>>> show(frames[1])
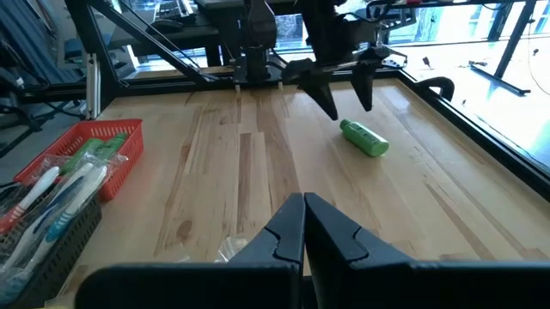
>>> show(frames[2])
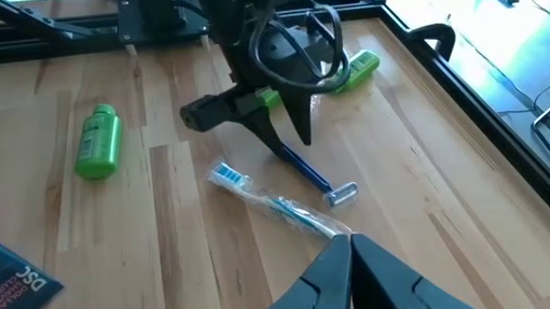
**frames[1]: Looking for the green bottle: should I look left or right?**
Right.

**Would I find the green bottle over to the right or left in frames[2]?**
Left.

